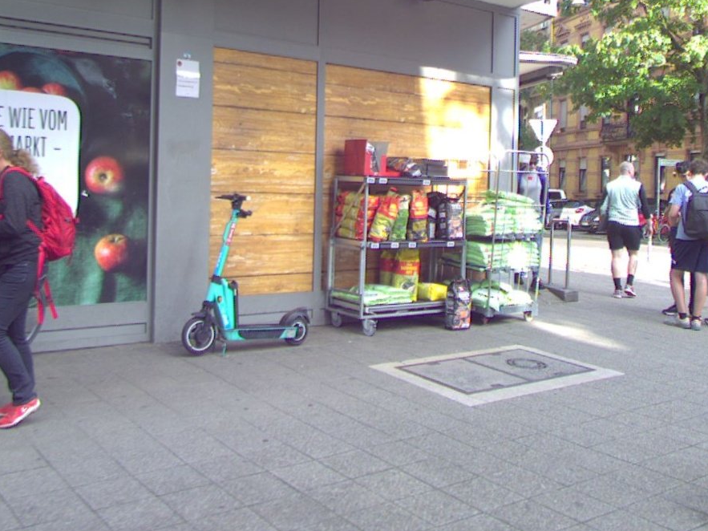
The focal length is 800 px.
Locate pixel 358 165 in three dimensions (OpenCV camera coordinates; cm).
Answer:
(4, -91, 749)

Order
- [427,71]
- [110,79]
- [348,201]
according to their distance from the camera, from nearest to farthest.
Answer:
1. [110,79]
2. [348,201]
3. [427,71]

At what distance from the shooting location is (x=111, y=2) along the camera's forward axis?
615cm

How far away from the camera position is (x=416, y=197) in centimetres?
759

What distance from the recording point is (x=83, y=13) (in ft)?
19.6

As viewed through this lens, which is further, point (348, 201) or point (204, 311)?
point (348, 201)

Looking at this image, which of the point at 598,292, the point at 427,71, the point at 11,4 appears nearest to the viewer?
the point at 11,4

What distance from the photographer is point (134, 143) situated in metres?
6.37

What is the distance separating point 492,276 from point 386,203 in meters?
1.67

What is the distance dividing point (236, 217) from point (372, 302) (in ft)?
5.77

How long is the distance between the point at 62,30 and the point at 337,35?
271 cm

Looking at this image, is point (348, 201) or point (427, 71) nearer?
point (348, 201)

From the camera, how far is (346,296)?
7.61 m

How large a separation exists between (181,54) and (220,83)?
48 cm

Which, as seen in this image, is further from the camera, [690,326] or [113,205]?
[690,326]

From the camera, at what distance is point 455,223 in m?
7.87

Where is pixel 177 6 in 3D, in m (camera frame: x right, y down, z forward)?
(-1.48, -2.08, 6.46)

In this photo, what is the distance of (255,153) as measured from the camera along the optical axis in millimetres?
7139

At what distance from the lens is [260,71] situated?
710 centimetres

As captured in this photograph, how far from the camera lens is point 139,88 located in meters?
6.34

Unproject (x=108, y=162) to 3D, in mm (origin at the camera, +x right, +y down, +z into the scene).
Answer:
(-1989, -800, 6309)

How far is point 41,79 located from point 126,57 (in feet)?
2.32

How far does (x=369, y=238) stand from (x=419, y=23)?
2438 millimetres
